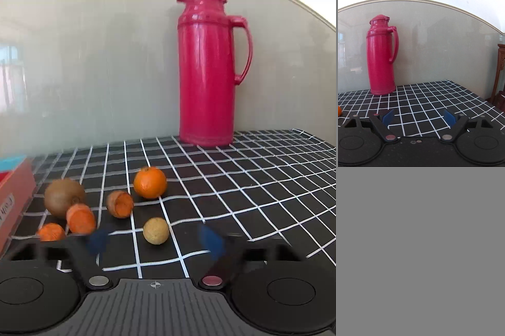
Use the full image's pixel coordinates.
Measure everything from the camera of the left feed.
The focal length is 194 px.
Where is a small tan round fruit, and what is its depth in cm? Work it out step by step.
Location: (156, 230)
Edge pixels: (146, 241), (166, 221)
Apparent span = sqrt((166 - 146)**2 + (241 - 221)**2) = 28 px
Physical span ~ 2.6 cm
Depth = focal length * physical span / apparent span = 194 * 2.6 / 28 = 18.0 cm
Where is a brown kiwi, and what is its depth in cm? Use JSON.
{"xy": [63, 196], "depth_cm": 19.4}
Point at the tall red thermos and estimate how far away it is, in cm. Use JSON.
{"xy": [207, 77], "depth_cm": 34.6}
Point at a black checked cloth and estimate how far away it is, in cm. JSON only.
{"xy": [259, 180], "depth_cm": 27.4}
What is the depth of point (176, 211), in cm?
22.5
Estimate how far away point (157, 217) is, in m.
0.218
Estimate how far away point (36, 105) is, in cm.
39.8
